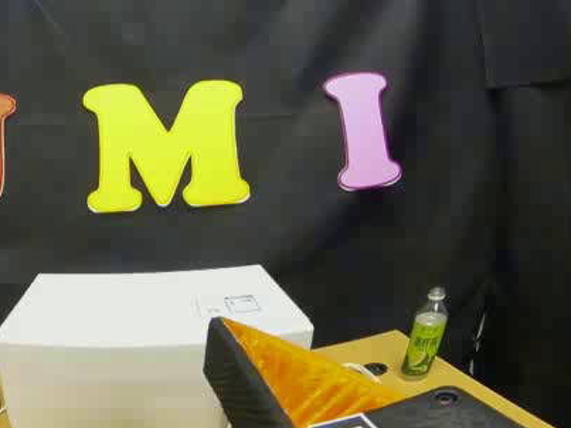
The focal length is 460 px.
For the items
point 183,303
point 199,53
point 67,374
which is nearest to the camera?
point 67,374

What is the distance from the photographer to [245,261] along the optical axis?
0.97 metres

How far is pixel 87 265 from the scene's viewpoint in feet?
2.81

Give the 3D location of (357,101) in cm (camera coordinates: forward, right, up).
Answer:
(101.7, 17.8, 27.9)

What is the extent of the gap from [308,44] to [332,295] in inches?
25.33

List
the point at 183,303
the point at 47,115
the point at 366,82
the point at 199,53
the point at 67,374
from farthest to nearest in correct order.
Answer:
the point at 366,82, the point at 199,53, the point at 47,115, the point at 183,303, the point at 67,374

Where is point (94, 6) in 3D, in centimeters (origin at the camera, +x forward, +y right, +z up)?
(78.2, -37.3, 48.9)

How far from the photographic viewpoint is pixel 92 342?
487 millimetres

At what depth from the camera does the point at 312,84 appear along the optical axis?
993 millimetres

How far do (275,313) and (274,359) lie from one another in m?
0.51

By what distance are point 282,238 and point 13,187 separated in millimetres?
576

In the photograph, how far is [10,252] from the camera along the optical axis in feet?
2.56

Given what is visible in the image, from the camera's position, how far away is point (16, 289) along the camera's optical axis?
791 mm

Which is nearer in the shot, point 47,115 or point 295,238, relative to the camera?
point 47,115

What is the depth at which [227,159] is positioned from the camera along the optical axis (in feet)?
3.08

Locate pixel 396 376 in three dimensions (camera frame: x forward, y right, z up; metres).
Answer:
(0.828, 0.243, -0.356)

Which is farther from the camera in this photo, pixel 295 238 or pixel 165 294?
pixel 295 238

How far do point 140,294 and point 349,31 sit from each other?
0.80 metres

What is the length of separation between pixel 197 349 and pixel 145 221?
0.45m

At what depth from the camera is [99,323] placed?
54.7 cm

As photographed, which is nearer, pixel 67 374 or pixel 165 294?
pixel 67 374

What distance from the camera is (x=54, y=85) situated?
78.0 centimetres

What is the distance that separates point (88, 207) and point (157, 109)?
0.27 m
